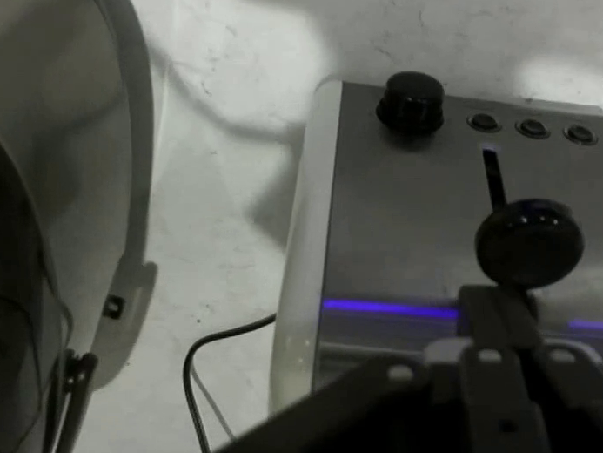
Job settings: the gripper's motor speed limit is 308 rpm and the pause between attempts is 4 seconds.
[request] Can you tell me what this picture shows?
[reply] A dark gripper reaches toward a silver toaster-like appliance with black knobs, small round buttons and glowing purple-blue strips, on a pale marbled surface with a rounded object at the left.
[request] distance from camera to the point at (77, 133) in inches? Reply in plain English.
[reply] It's 9.7 inches away.
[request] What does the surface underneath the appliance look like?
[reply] It is a pale surface with faint, marble-like veins and marks.
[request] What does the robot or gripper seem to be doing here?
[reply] It seems to be reaching for the lever on a toaster-like appliance, perhaps to push it down.
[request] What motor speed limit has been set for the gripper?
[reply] The gripper's motor speed limit is set to 308 rpm.
